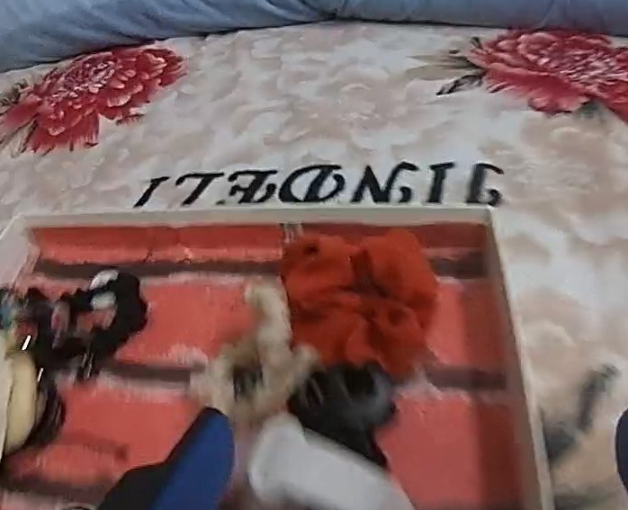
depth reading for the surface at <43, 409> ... 26.3 centimeters
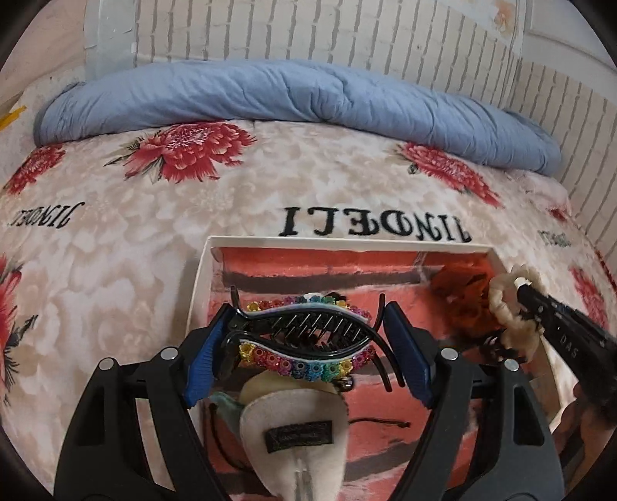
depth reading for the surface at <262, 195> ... 28.7 centimeters
